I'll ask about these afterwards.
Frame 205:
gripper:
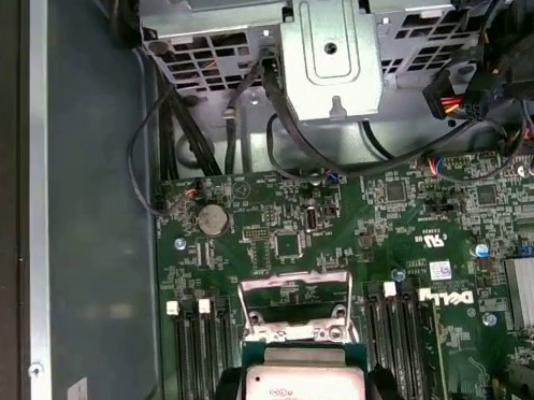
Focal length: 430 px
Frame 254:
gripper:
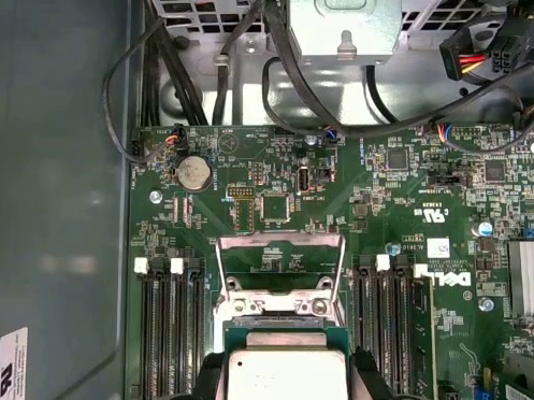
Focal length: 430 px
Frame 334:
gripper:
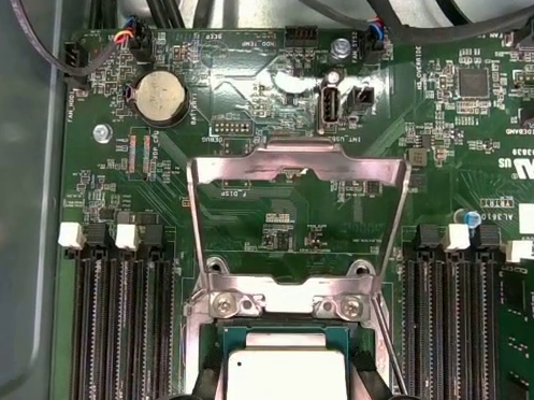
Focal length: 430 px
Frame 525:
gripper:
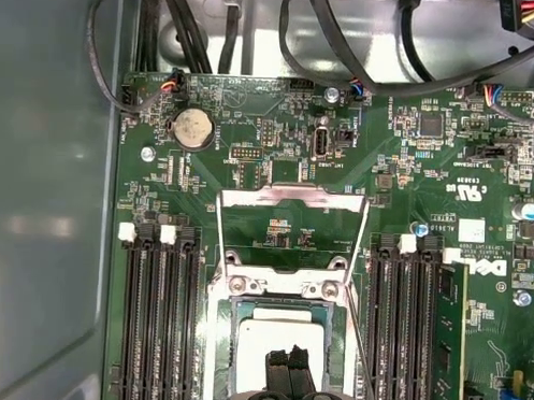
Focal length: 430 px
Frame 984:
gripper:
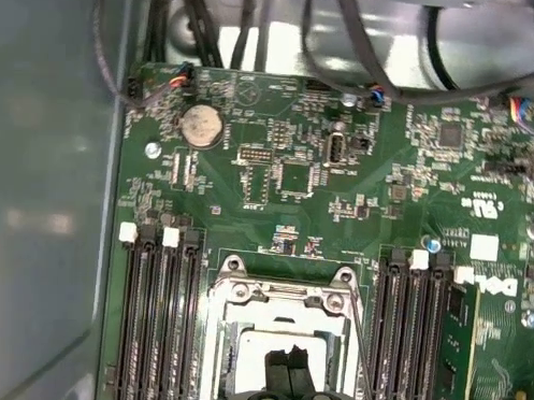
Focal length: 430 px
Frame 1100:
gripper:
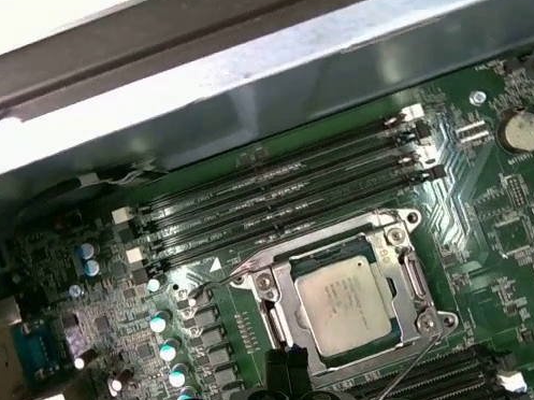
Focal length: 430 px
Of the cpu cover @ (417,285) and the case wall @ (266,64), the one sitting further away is the cpu cover.
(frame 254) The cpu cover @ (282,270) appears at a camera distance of 25.4 cm.
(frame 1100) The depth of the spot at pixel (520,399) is 20.3 cm.
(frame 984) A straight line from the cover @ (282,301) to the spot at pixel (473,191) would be 10.9 cm long.
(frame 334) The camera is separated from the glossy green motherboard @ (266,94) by 16.8 cm.
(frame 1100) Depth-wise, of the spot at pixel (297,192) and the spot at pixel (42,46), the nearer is the spot at pixel (42,46).
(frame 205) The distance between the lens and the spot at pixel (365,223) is 28.3 cm.
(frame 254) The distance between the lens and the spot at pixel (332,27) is 18.1 cm.
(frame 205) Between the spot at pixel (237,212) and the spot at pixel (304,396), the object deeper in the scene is the spot at pixel (237,212).
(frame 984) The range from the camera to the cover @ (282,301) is 20.7 cm.
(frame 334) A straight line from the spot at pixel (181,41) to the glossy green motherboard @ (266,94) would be 4.1 cm long.
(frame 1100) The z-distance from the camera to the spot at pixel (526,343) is 22.1 cm.
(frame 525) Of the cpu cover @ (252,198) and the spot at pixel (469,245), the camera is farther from the spot at pixel (469,245).
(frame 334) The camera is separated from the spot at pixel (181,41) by 17.0 cm.
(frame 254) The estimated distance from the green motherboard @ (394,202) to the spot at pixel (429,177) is 2.6 cm.
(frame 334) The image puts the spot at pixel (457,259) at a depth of 15.7 cm.
